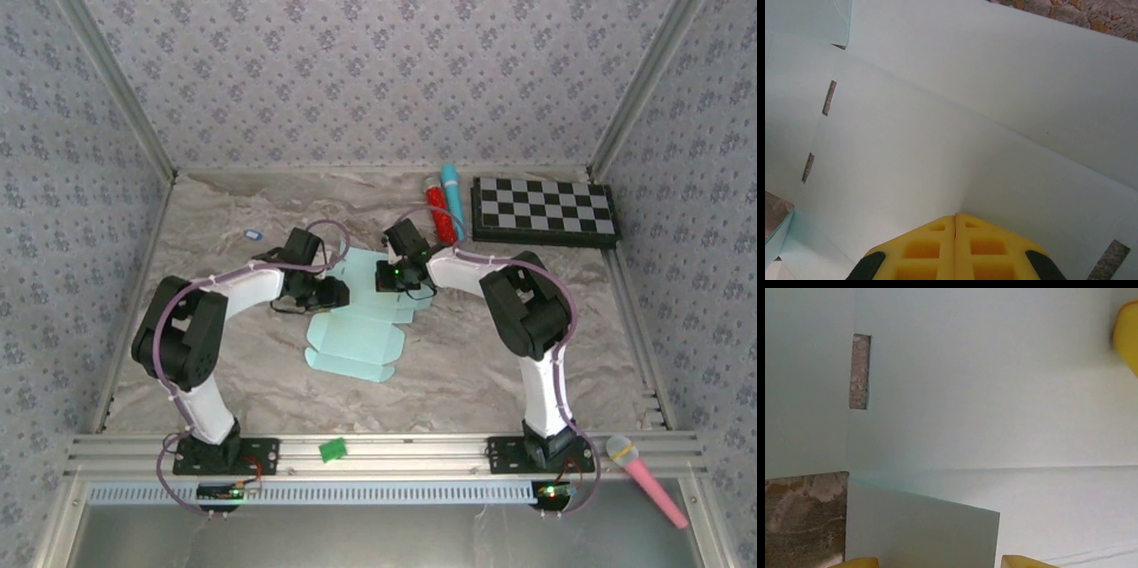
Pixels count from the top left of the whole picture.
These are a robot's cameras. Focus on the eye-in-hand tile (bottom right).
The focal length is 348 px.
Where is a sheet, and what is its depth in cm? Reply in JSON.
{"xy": [1000, 366], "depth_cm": 11.5}
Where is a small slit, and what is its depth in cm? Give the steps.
Position in the image: (860, 371)
Opposite edges: (858, 409), (862, 335)
Span in pixels = sqrt((862 - 858)^2 + (409 - 335)^2) = 74 px
True span ≈ 2.0 cm
Depth = focal length * true span / span in pixels = 348 * 2.0 / 74 = 9.4 cm
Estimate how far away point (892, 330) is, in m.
0.097
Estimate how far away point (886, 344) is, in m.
0.097
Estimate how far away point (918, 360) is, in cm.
10.2
